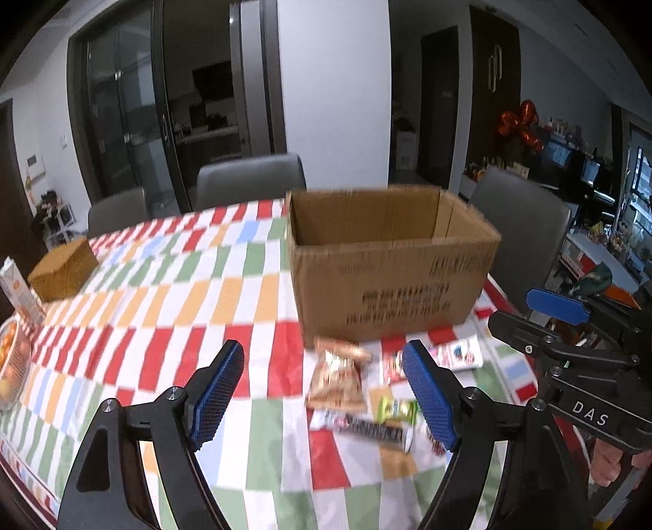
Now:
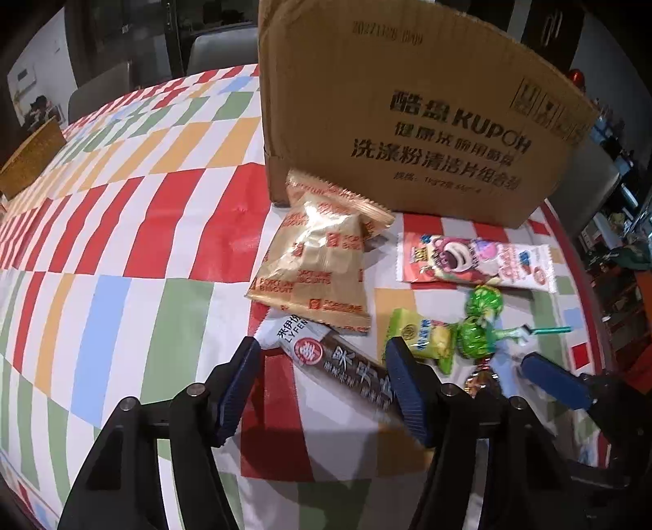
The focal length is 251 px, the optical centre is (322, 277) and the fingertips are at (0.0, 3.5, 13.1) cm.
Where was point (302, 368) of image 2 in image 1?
[339, 432]
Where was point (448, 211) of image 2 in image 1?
[411, 329]
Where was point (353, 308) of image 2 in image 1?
[357, 402]
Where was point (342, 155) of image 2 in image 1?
[342, 324]
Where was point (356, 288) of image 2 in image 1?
[357, 392]
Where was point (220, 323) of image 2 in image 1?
[291, 419]
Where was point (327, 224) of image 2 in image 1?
[337, 367]
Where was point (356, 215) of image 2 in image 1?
[351, 359]
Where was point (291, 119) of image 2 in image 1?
[314, 315]
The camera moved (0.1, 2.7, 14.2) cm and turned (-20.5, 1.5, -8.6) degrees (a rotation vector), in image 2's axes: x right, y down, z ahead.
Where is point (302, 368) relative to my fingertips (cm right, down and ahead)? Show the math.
Same point in image 1: (339, 432)
Lens distortion: too large to triangulate
Depth by eye ≈ 12.4 cm
Right of the camera ≈ -1.0 cm
Down from the camera ≈ 4.7 cm
From the fingertips = (right, down, depth) - fingertips = (-1.0, 4.7, 12.4) - (0.0, 3.5, 13.1) = (-1.0, 1.2, -0.7) cm
Would the fingertips close on that exact spot? maybe
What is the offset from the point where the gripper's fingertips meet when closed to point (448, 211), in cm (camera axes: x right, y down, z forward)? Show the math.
Same point in image 1: (411, 329)
Lens distortion: too large to triangulate
Depth by eye ≈ 17.6 cm
Right of the camera ≈ 9.9 cm
Down from the camera ≈ -5.2 cm
From the fingertips = (right, down, depth) - fingertips = (9.9, -5.2, 17.6) - (0.0, 3.5, 13.1) = (9.9, -8.7, 4.5) cm
Would the fingertips close on that exact spot? no
